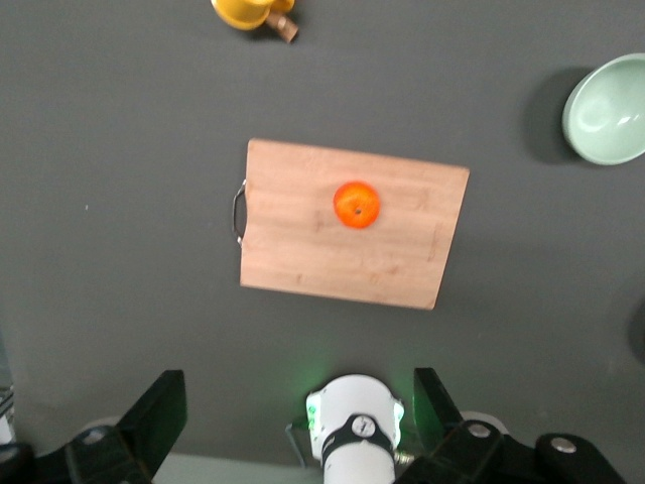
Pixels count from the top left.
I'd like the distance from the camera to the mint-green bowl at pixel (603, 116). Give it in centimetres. 55.1
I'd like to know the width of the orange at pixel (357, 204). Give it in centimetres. 6.3
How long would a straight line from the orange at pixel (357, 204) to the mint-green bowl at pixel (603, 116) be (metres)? 0.374
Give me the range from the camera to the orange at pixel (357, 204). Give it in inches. 21.3
